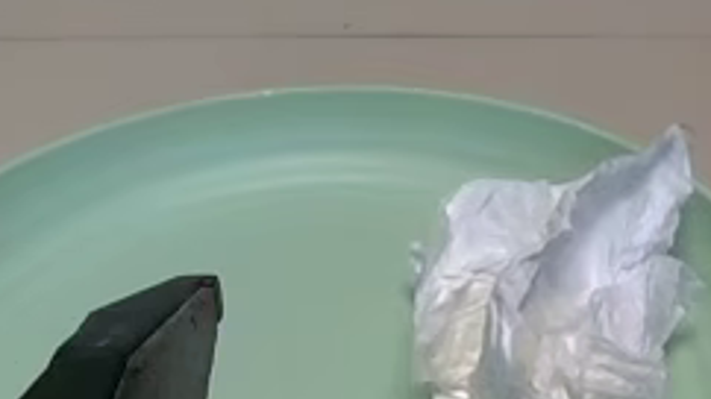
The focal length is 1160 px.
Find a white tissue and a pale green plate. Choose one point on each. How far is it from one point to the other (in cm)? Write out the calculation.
White tissue: pixel (550, 288), depth ≈ 19.2 cm
Pale green plate: pixel (298, 195), depth ≈ 29.3 cm
Offset in the image plane ≈ 5.6 cm
Depth offset = 29.3 − 19.2 = 10.1 cm
Total distance = √(offset in the image plane² + depth offset²) = √(5.6² + 10.1²) = 11.5 cm
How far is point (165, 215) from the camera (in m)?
0.28
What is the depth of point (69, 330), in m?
0.25
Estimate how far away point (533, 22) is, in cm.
44.5
